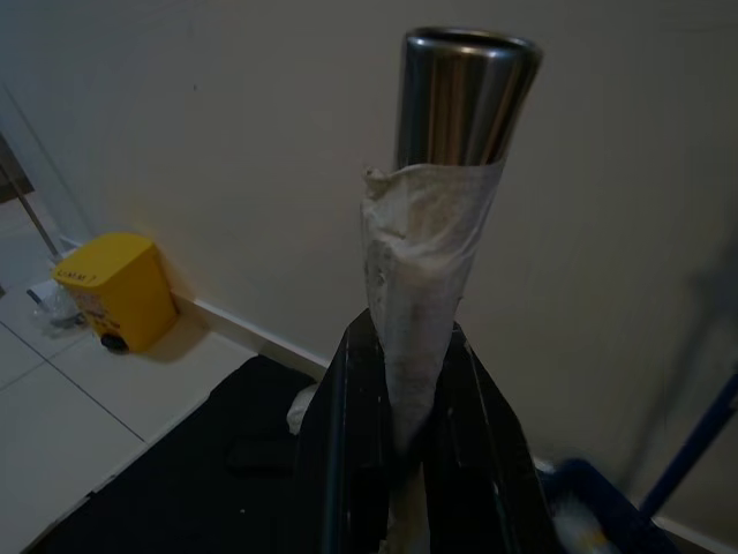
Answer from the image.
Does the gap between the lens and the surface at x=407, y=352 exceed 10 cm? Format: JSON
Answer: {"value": false}
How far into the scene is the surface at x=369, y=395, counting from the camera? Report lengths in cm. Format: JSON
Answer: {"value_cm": 6.5}
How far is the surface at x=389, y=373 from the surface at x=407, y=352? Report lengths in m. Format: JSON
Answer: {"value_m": 0.005}
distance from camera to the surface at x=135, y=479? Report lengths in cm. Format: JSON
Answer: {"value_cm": 83.7}
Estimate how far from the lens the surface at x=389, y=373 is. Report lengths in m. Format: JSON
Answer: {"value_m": 0.067}
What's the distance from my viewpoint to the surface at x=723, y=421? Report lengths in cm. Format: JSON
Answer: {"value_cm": 42.2}
